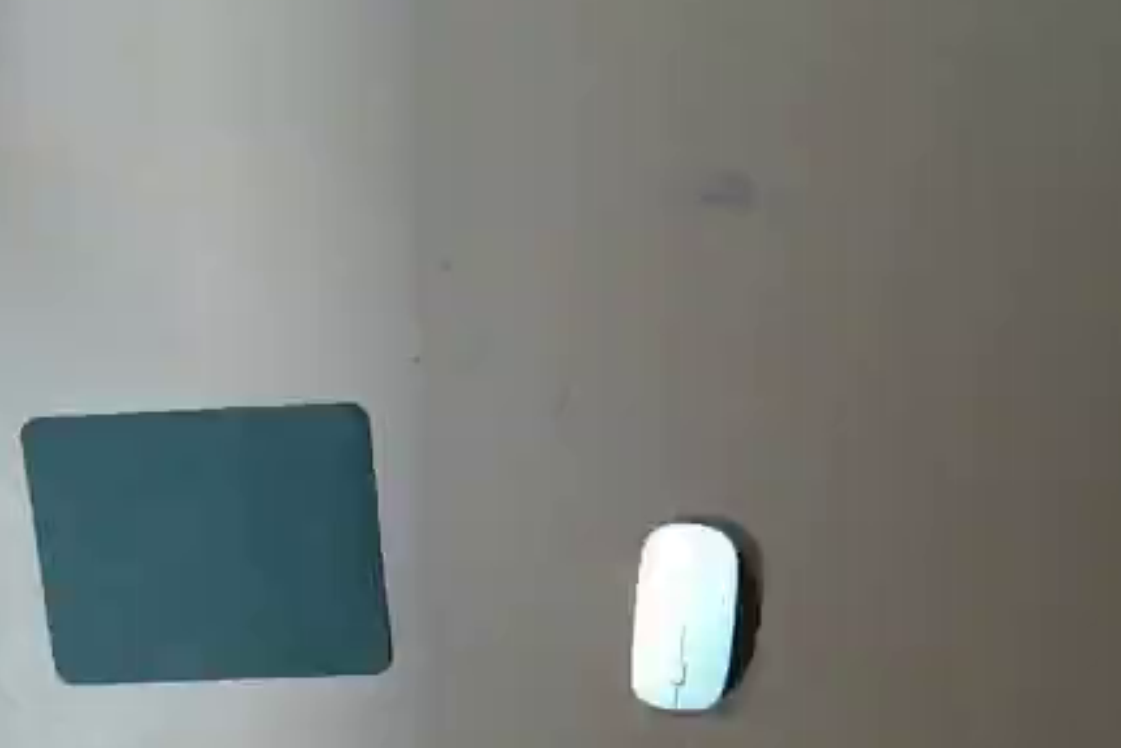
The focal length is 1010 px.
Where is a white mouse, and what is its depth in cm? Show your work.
Position in the image: (692, 561)
Edge pixels: (676, 711), (694, 524)
Span in the image = sqrt((694 - 676)**2 + (711 - 524)**2) = 188 px
True span ~ 11.1 cm
Depth = focal length * true span / span in the image = 1010 * 11.1 / 188 = 59.6 cm
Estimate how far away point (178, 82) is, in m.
0.554
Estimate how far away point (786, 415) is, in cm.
58.2
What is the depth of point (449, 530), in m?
0.595
